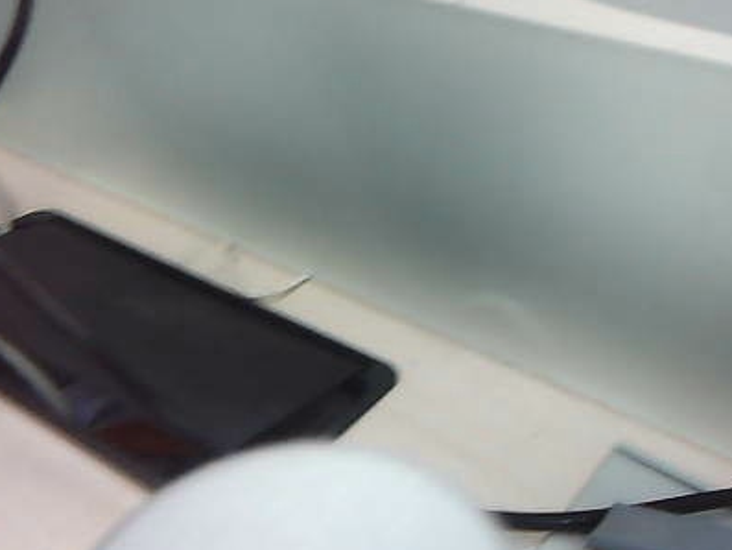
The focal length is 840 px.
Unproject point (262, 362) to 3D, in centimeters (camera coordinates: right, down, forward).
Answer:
(-4.7, 4.0, 39.7)

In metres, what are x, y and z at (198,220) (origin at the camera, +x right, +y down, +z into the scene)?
(-0.098, -0.032, 0.510)

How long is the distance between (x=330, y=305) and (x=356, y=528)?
1.218ft

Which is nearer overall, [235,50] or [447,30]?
[447,30]

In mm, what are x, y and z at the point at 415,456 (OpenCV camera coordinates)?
(21, 76, 354)

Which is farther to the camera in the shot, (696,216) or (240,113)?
(240,113)

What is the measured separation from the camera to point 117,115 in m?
0.507

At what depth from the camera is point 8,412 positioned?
1.260ft

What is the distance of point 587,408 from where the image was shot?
0.373 m

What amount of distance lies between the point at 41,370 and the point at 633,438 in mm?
266

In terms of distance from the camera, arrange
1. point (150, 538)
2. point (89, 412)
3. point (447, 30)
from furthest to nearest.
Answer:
point (89, 412) → point (447, 30) → point (150, 538)

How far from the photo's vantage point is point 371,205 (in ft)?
1.361

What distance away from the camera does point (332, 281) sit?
45.9 cm

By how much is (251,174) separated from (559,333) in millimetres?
189

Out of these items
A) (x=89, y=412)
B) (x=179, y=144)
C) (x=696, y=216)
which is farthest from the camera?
(x=179, y=144)

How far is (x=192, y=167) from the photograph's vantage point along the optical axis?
488 millimetres

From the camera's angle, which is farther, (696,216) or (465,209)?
(465,209)

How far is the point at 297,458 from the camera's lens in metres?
0.081

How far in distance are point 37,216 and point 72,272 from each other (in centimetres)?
7.6

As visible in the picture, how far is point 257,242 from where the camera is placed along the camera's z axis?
48.6 centimetres

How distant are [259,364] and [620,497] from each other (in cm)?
17.1

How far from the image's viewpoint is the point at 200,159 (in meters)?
0.480

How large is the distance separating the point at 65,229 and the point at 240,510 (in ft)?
1.494
